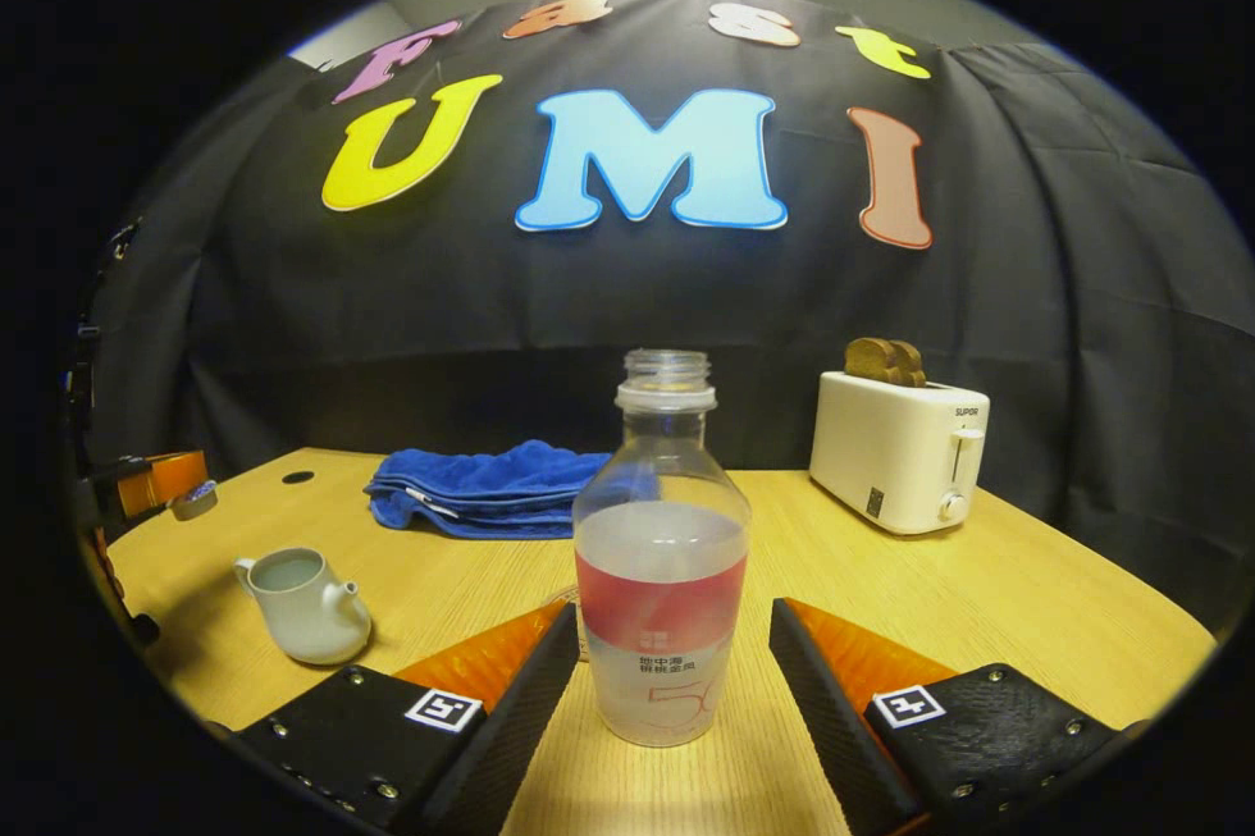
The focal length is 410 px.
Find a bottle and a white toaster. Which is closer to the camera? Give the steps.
Bottle: at (662, 510), depth ≈ 10.6 cm
White toaster: at (895, 433), depth ≈ 33.3 cm
Compare the depths: 10.6 < 33.3
Closer: bottle
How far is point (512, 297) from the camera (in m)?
0.45
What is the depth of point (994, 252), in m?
0.46
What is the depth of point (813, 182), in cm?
43.3
